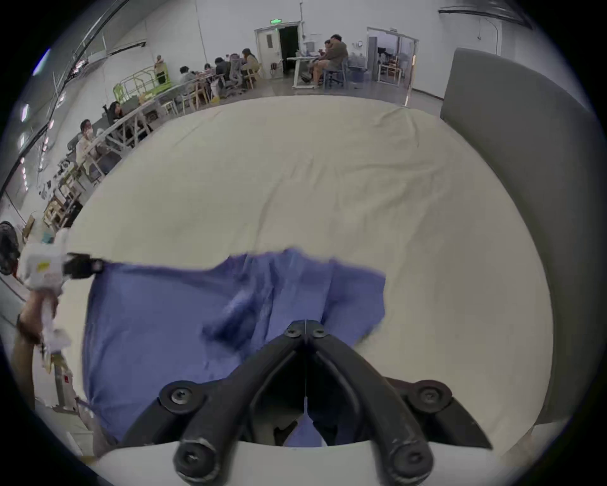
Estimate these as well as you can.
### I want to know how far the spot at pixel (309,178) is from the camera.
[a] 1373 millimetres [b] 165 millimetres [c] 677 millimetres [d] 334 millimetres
d

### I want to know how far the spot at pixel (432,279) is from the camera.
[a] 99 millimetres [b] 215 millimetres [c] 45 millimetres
b

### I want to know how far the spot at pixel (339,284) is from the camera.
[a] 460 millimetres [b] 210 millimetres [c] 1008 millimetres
b

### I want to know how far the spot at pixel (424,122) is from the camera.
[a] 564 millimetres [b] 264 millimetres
a

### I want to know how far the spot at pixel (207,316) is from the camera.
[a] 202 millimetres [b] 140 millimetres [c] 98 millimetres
a

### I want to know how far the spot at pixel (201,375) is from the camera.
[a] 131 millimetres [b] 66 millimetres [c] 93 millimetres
a

